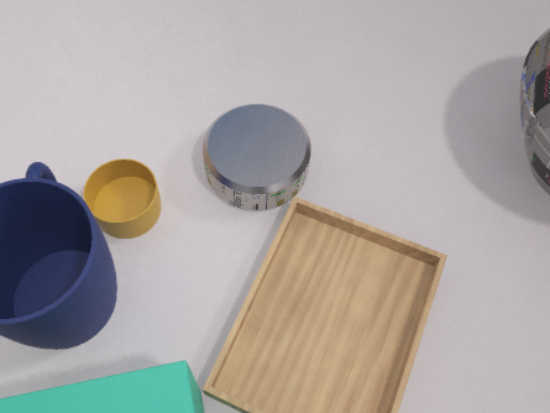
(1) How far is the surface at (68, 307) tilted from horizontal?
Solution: Around 90°
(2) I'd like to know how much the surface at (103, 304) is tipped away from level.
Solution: Around 85°
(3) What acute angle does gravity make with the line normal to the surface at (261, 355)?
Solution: Around 0°
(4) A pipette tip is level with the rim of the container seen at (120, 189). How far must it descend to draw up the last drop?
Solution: Around 1.0 inches
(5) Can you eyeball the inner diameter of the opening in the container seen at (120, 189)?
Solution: Around 2.1 inches
